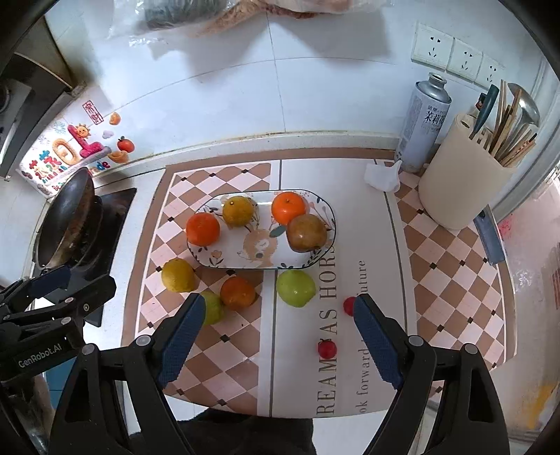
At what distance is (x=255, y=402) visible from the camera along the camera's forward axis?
271 mm

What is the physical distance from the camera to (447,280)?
0.310m

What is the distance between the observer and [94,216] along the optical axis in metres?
0.399

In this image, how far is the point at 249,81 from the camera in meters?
0.334

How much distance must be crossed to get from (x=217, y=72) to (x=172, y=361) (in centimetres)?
44.3

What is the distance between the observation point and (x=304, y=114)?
41.0 centimetres

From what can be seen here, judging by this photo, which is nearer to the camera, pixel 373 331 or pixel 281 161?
pixel 373 331

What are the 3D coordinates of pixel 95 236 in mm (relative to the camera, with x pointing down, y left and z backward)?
(-3, 465, -399)

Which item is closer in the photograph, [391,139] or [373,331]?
[373,331]

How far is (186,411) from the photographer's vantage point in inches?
11.15

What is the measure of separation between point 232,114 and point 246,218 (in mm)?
241

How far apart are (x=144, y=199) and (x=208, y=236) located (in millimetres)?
288

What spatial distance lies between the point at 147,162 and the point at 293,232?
485 mm

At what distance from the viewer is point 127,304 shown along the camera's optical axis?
0.368m

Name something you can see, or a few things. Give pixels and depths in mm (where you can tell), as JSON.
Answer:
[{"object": "crumpled tissue", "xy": [381, 176], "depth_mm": 411}, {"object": "cream utensil holder", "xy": [466, 185]}, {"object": "brown fruit", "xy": [307, 232], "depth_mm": 319}, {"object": "patterned oval plate", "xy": [231, 259], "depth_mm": 372}, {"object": "spray can", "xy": [424, 121], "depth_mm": 295}]

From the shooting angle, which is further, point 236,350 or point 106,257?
point 106,257

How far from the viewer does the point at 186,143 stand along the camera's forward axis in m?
0.479

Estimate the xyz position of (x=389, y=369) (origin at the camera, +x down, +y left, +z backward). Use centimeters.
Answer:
(5.2, -4.3, -6.5)
